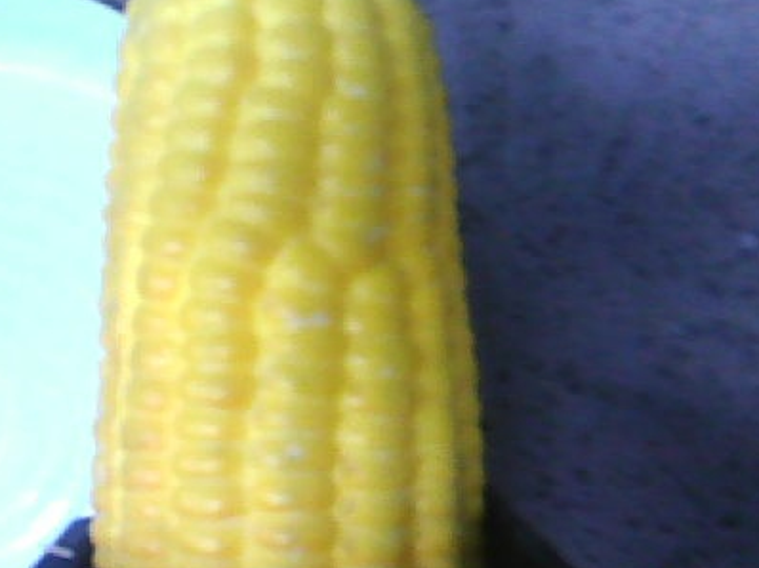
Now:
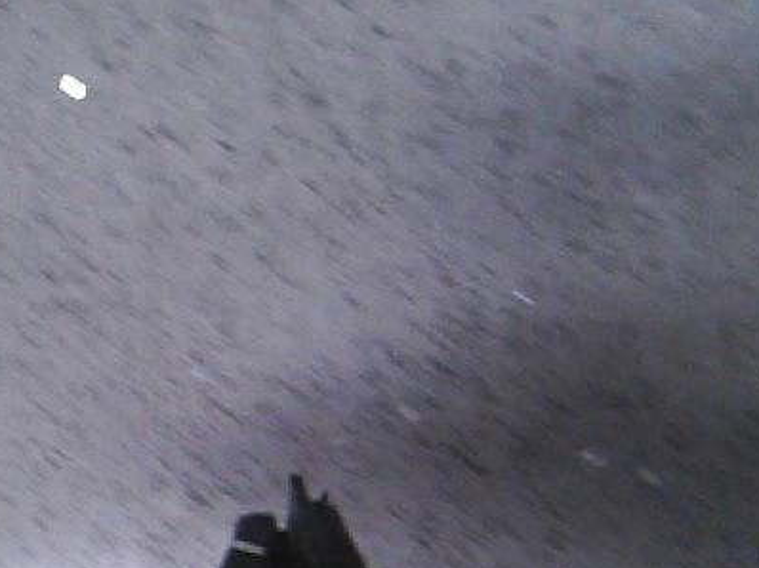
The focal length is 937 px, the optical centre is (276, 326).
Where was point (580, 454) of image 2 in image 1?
out of view
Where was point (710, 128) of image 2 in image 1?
out of view
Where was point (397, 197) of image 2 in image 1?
out of view
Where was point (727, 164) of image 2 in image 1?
out of view
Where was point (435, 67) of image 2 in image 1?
out of view
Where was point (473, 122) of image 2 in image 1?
out of view
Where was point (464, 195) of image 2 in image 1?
out of view
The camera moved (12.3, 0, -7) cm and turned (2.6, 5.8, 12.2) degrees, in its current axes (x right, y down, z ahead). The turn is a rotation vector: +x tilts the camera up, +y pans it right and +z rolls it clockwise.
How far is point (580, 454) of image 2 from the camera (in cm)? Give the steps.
Same point in image 1: out of view, so can't triangulate
Depth by eye: about 22.8 cm
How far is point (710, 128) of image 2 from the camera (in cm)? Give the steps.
Same point in image 1: out of view, so can't triangulate
Depth by eye: about 23.2 cm
